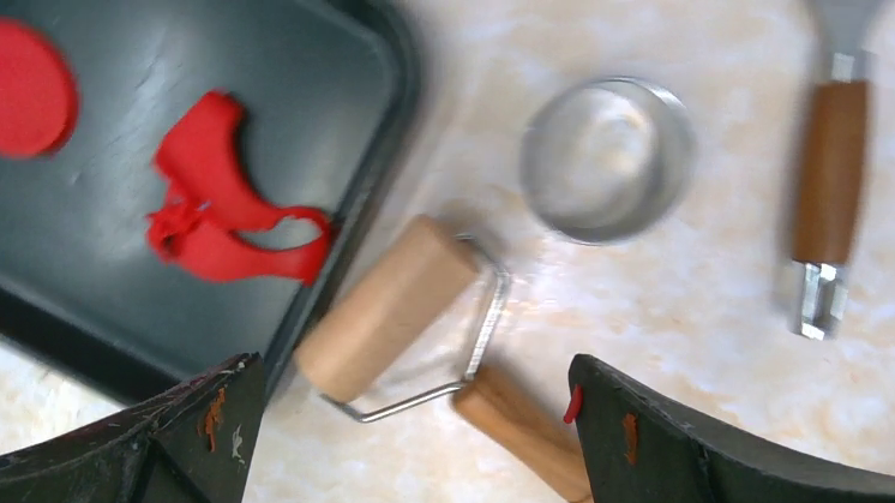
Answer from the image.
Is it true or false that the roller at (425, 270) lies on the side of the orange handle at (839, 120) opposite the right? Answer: true
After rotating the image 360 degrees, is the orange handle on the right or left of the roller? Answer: right
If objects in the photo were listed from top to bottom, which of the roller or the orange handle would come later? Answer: the roller
